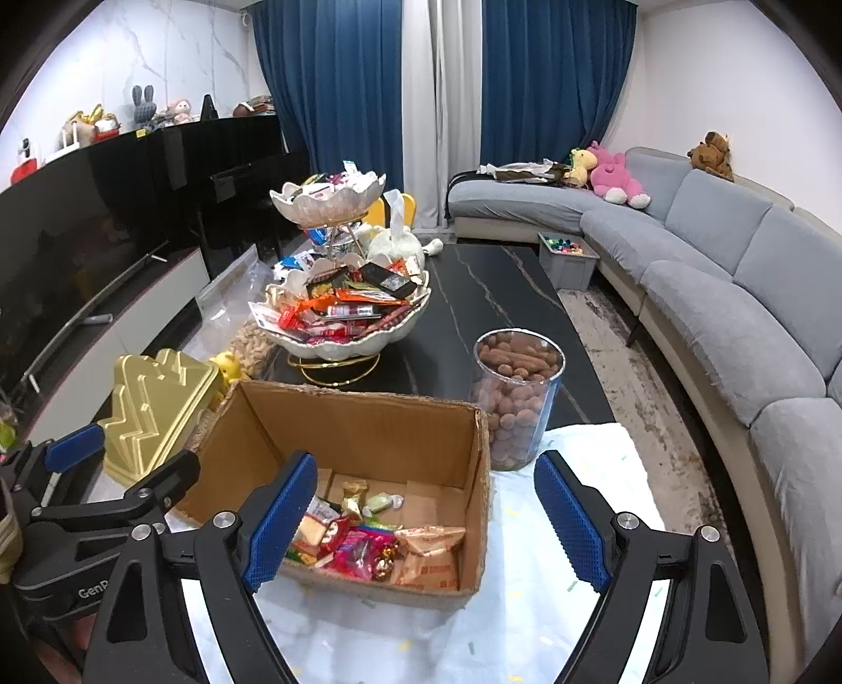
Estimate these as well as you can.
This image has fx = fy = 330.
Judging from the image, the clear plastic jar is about 0.17 m long.
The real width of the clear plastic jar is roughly 0.09 m.
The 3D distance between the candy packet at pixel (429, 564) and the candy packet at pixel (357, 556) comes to 0.07 m.
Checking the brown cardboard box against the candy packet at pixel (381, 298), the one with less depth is the brown cardboard box.
